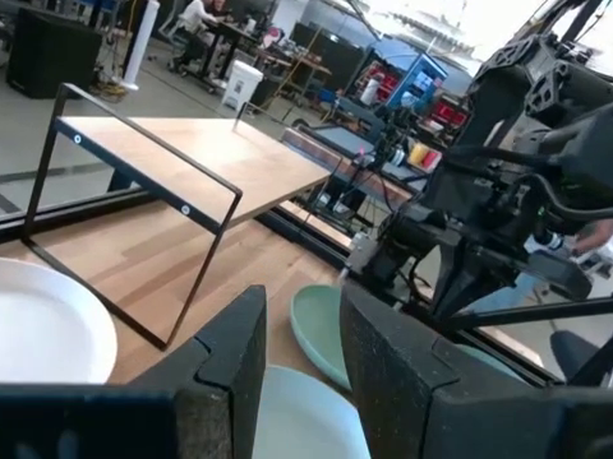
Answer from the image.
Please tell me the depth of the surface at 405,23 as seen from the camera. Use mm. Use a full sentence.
Measured from the camera, the surface at 405,23 is 4420 mm away.
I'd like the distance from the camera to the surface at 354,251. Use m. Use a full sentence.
Measured from the camera, the surface at 354,251 is 0.795 m away.
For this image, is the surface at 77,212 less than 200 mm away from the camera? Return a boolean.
False
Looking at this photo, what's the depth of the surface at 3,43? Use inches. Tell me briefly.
The depth of the surface at 3,43 is 131.2 in.
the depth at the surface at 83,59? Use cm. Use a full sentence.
The surface at 83,59 has a depth from the camera of 319.5 cm.
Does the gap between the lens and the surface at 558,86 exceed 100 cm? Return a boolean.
False
